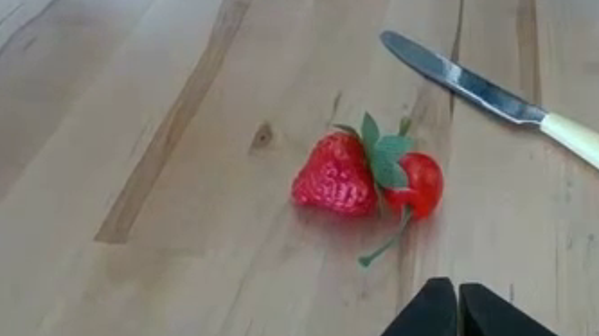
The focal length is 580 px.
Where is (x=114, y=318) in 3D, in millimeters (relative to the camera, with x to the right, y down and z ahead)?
(-62, 52, 211)

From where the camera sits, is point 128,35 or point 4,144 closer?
point 4,144

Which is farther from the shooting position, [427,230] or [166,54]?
[166,54]

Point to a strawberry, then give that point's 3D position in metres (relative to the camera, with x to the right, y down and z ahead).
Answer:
(337, 176), at (0.015, 0.004, 0.222)

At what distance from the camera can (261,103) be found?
0.942 ft

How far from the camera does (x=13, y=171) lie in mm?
266

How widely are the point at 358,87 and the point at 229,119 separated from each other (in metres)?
0.065

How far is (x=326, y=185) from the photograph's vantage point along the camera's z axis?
0.224 m

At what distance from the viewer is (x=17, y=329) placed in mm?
211

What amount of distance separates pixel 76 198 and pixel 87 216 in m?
0.012

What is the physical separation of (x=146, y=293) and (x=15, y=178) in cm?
8.6

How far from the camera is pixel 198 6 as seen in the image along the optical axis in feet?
1.149

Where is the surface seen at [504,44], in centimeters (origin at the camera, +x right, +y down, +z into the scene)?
(11.3, -6.9, 31.2)

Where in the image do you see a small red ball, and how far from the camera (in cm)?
(418, 184), 22.1 cm

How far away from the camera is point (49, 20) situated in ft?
1.137

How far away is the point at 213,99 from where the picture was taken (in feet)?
0.955

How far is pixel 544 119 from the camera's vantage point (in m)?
0.256

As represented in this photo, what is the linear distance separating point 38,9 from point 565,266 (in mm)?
308

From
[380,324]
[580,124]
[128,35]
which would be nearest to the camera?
[380,324]
